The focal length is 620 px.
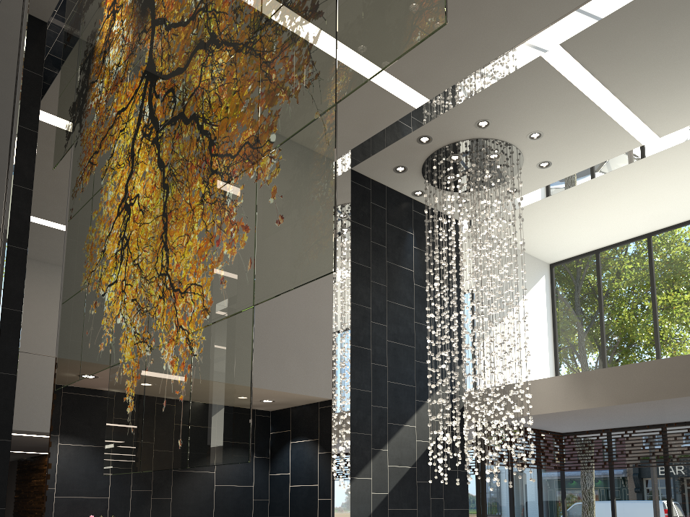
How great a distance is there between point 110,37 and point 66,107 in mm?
823

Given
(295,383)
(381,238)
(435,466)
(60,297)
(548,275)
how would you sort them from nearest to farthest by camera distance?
(60,297), (295,383), (435,466), (381,238), (548,275)

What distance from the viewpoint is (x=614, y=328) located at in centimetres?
1049

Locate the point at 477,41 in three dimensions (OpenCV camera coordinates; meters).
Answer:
(1.27, -2.02, 6.67)

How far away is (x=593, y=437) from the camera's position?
399 inches

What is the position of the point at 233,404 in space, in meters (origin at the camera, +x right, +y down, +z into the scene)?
(-0.41, 0.52, 2.22)

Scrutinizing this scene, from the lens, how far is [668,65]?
6.98 metres

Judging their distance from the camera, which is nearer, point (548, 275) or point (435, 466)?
point (435, 466)

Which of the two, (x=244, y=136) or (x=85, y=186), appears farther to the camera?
(x=85, y=186)

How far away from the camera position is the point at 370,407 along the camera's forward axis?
7.77 meters

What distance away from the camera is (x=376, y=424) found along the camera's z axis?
25.4 feet

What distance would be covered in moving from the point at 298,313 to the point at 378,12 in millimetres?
5515

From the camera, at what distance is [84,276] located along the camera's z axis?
3.80 metres

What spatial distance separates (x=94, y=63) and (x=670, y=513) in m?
9.35

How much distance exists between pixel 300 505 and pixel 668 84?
20.4 feet

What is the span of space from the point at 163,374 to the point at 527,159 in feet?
22.6

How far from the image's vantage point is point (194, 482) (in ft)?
23.7

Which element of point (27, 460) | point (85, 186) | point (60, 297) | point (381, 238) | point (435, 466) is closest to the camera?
point (85, 186)

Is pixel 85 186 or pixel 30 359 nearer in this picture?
pixel 85 186

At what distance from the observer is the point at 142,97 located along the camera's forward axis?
11.8ft

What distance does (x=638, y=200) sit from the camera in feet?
31.4

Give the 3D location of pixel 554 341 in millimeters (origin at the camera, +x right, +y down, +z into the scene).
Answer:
(3771, 1480, 11221)

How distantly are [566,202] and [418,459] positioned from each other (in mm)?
4400
